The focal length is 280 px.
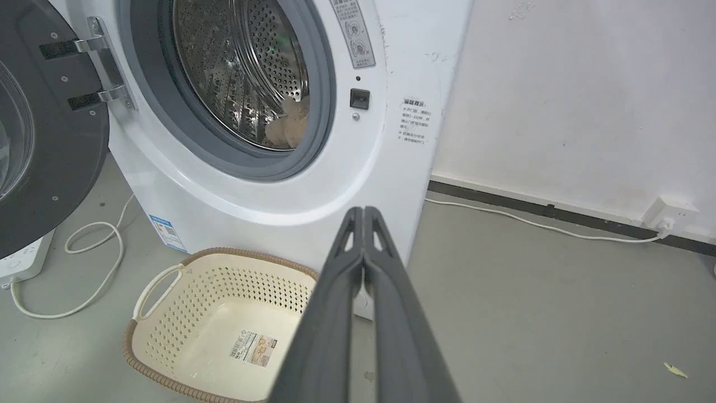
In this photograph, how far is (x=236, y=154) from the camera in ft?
1.62

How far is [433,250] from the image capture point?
30.22 inches

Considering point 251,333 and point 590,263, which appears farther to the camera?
point 590,263

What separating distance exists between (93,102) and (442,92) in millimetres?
513

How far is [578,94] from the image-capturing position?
2.152 feet

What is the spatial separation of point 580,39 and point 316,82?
0.66 m

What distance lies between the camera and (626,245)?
78.6 centimetres

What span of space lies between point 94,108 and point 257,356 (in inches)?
20.19

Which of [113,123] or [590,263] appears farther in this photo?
[590,263]

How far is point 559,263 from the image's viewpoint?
29.07 inches

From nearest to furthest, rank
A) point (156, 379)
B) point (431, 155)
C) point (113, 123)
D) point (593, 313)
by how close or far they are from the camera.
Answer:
1. point (431, 155)
2. point (156, 379)
3. point (113, 123)
4. point (593, 313)

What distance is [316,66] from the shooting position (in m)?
0.31

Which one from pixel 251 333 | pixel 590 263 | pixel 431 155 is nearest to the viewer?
pixel 431 155

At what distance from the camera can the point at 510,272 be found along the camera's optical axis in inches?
28.17

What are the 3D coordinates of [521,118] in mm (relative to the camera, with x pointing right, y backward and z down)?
(451, -735, -219)

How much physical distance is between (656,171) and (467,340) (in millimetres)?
688

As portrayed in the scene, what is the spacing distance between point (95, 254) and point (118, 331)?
0.918 ft

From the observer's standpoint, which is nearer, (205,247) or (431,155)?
(431,155)

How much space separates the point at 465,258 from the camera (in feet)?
2.45

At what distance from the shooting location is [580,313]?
625 mm

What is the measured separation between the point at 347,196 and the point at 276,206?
0.16m

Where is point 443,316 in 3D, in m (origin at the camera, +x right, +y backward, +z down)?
(0.200, -0.619, 0.268)

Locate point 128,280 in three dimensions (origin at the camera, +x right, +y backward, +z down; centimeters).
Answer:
(-56.1, -66.1, 20.1)
